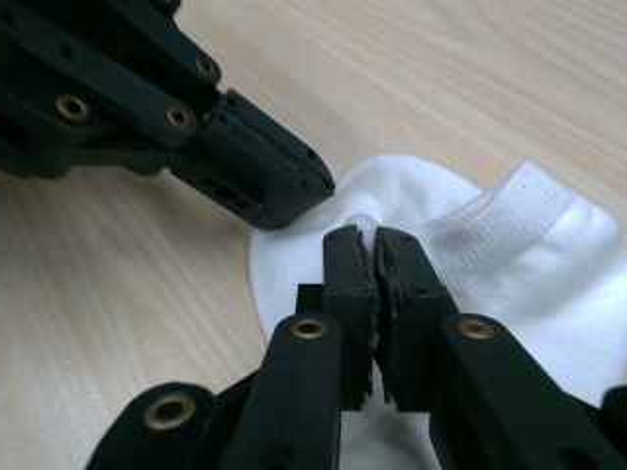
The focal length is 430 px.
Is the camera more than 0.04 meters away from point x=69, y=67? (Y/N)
Y

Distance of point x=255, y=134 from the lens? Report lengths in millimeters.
roughly 111 millimeters

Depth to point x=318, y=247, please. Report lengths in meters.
roughly 0.124 meters

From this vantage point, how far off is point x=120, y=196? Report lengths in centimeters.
roughly 14.8 centimeters

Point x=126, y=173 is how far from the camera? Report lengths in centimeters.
roughly 15.4 centimeters

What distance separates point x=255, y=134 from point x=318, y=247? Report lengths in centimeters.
roughly 3.6 centimeters

